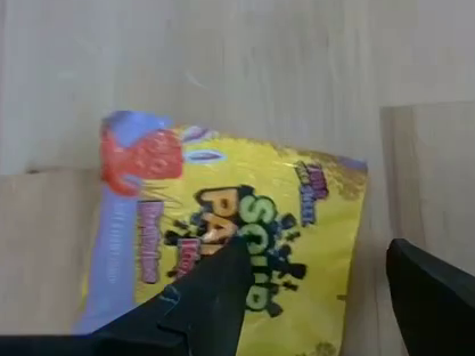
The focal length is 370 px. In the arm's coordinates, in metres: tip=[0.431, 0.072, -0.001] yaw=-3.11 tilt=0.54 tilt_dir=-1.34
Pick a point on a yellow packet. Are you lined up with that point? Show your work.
Yellow packet: at (308, 290)
Where the gripper would land: (325, 257)
Error right in the picture ~ -0.005 m
Error up in the picture ~ -0.009 m
Picture right, in the arm's axes = (cos(yaw), sin(yaw)) = (cos(-3.11), sin(-3.11)) = (-1.000, -0.032)
Picture up, in the arm's axes = (-sin(yaw), cos(yaw)) = (0.032, -1.000)
Move = error right * picture right + error up * picture up = -0.005 * (-1.000, -0.032) + (-0.009) * (0.032, -1.000) = (0.005, 0.009) m
Target = tip + move = (0.431, 0.072) + (0.005, 0.009) = (0.436, 0.081) m
Length of the move = sqrt(0.005**2 + 0.009**2) = 0.010 m
Lined up (within 0.02 m)? 0.010 < 0.02, so yes
